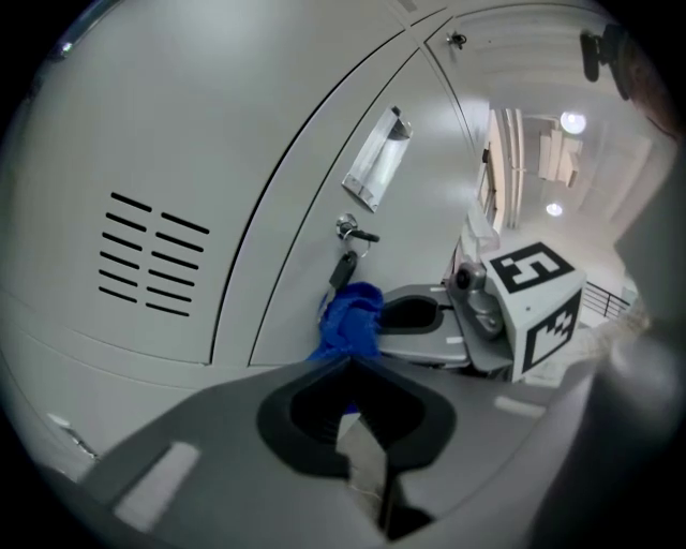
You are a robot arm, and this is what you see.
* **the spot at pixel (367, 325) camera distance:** 10.6 cm
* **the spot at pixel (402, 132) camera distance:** 12.6 cm
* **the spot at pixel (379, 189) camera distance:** 13.6 cm
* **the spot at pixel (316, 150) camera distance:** 9.4 cm
